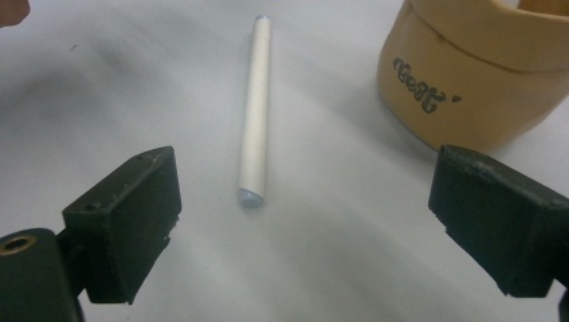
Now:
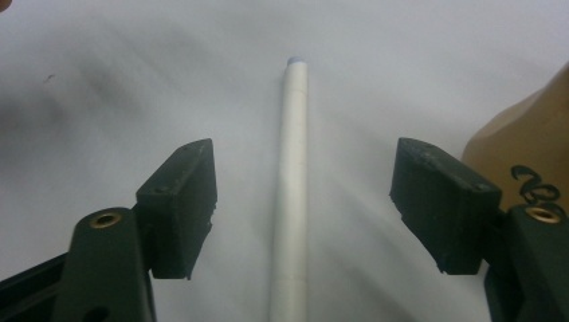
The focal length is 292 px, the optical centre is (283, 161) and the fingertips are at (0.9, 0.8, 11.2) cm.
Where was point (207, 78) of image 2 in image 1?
[193, 42]
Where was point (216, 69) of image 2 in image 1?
[200, 34]
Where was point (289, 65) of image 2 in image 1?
[256, 21]
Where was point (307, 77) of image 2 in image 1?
[271, 30]
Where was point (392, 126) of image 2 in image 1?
[347, 68]
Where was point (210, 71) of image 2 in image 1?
[195, 37]
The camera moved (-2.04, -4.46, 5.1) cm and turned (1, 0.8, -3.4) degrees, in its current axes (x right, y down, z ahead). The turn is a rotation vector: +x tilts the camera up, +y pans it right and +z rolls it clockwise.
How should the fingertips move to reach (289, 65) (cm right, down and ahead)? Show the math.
Same point in image 1: (256, 21)
Lens distortion: small
With the camera's turn undone = (256, 21) rotated by (-1, -0.8, 3.4) degrees = (260, 26)
Disparity in y = 26 - 65 = -39 px
Pixels from centre = 26 - 161 = -135 px
Depth = (focal length · move down - pixels from centre · move ahead) / disparity = (292 · (-4.46) - (-135) · 5.1) / (-39) = (-1302.32 - (-688.5)) / (-39) = -613.82 / (-39) = 15.7 cm
Right of the camera = (x - centre x) · depth / focal length = (289 - 283) · 15.7 / 292 = 0.3 cm
Down from the camera = (y - centre y) · depth / focal length = (65 - 161) · 15.7 / 292 = -5.2 cm
From the fingertips = (right, down, depth) - fingertips = (0.3, -5.2, 15.7) - (0.9, 0.8, 11.2) = (-0.6, -6.0, 4.5) cm
Would closing now pinch that exact spot? no
